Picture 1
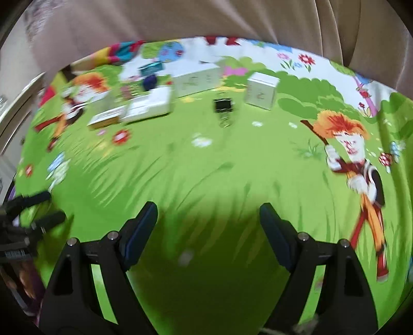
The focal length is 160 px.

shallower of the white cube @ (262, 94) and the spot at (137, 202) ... spot at (137, 202)
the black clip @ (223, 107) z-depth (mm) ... 211
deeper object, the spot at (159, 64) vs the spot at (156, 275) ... spot at (159, 64)
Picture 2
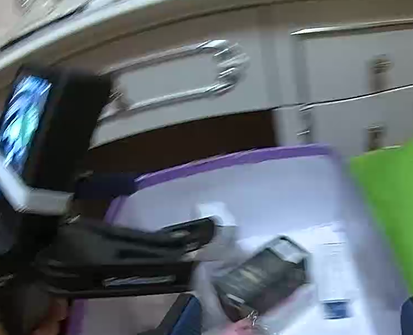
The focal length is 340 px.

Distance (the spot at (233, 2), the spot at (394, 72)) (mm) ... 251
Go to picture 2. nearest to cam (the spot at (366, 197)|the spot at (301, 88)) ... spot at (366, 197)
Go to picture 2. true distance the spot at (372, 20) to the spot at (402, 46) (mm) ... 66
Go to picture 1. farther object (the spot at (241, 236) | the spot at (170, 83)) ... spot at (170, 83)
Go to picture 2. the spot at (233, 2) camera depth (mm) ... 395
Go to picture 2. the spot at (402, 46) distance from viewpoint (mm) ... 411
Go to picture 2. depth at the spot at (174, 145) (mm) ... 576
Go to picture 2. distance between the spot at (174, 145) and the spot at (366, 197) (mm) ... 372
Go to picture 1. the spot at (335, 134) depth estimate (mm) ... 171
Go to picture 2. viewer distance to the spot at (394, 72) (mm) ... 431
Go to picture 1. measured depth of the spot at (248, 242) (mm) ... 111
